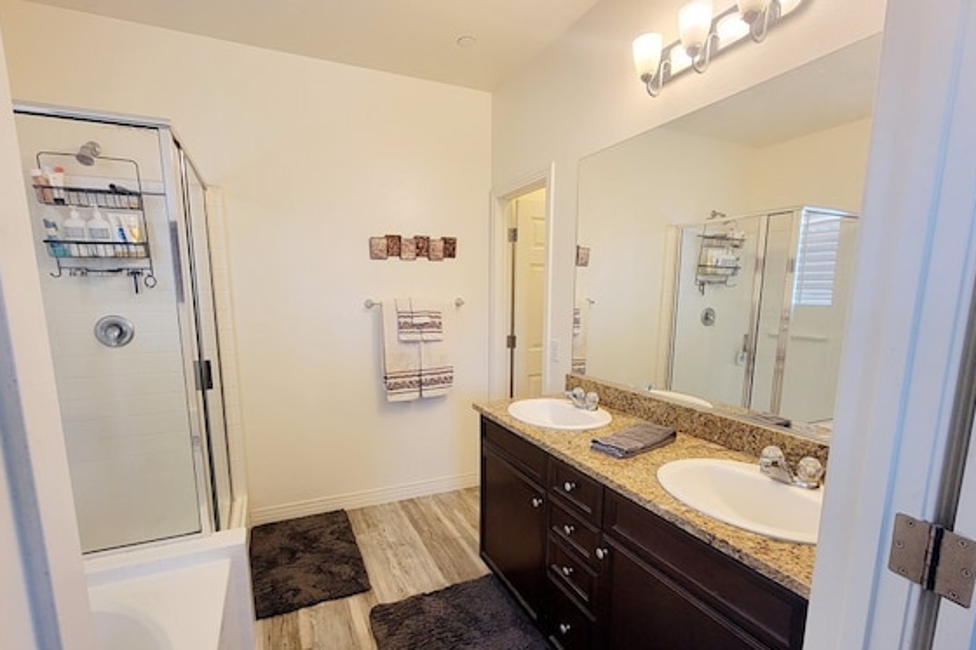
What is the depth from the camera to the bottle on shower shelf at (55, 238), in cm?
196.1
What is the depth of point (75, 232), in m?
1.994
